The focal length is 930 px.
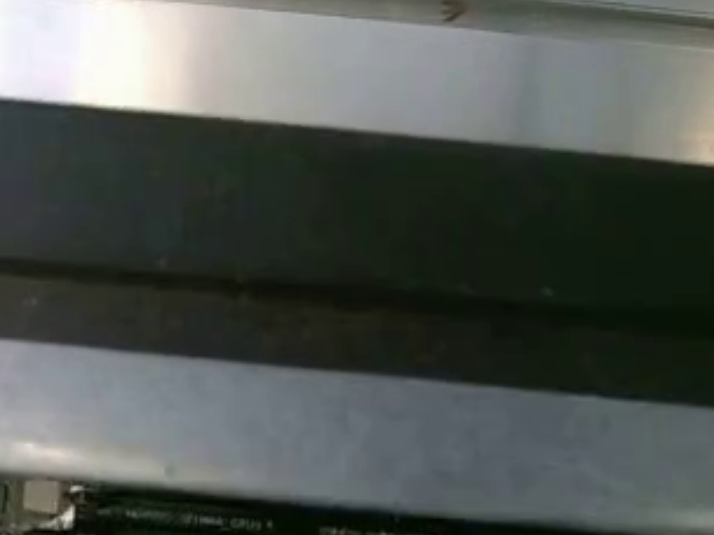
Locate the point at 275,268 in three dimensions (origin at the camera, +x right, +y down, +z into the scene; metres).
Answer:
(-0.005, 0.000, 0.053)

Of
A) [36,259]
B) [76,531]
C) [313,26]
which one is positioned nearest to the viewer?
[36,259]

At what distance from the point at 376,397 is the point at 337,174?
1.3cm

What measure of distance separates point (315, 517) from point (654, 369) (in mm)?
148

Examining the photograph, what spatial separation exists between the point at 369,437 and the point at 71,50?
0.198 m

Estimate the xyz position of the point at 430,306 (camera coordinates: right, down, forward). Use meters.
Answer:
(0.004, 0.002, 0.054)

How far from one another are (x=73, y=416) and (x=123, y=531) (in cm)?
15.7

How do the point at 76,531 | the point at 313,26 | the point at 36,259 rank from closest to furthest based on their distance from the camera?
1. the point at 36,259
2. the point at 76,531
3. the point at 313,26

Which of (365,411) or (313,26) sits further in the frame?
(313,26)

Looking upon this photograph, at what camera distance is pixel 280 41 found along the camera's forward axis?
230 millimetres

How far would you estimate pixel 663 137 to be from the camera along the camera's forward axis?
0.230 meters

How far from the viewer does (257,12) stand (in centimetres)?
23.0

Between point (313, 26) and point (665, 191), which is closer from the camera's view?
point (665, 191)

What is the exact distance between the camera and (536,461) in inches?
2.10

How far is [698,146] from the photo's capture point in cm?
23.0

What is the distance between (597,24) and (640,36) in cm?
1.1

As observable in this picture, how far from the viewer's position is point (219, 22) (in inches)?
9.03

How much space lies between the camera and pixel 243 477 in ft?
0.167

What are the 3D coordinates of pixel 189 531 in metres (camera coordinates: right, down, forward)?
(-0.035, 0.055, 0.192)

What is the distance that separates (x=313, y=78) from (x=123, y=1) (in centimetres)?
5.1

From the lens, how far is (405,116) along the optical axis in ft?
0.752

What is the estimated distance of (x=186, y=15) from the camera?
229mm
